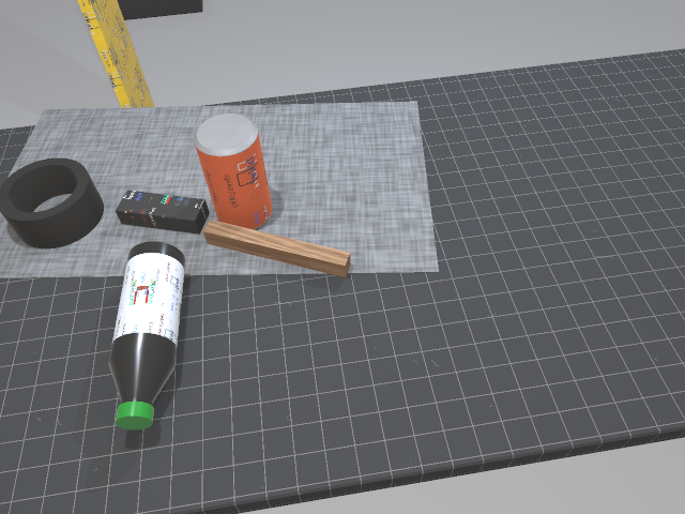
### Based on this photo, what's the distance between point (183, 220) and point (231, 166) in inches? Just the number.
4

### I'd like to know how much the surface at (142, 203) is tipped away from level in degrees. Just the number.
0

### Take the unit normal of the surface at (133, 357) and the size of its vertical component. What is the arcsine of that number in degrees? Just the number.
66

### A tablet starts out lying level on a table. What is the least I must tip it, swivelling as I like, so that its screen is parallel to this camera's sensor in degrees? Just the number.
38

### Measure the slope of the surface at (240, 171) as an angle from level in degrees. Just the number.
90

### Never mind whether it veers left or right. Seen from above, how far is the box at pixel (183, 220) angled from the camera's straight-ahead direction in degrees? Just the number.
77

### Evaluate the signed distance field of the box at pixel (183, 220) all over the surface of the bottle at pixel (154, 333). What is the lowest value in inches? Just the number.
2

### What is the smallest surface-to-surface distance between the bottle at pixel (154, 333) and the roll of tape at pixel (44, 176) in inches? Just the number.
4

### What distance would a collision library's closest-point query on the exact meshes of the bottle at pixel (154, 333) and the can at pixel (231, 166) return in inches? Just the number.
3

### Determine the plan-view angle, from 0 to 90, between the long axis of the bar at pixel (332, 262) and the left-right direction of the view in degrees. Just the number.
18

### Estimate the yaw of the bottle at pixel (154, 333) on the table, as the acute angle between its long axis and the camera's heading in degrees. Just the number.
3

